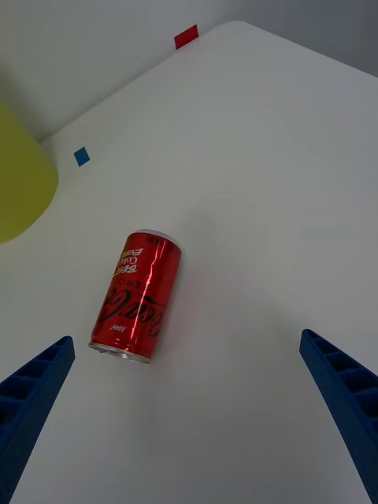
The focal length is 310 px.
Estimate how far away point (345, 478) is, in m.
0.185
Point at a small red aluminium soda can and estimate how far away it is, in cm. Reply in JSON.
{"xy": [131, 316], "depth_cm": 23.5}
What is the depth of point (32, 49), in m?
0.423
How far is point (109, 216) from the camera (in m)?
0.366
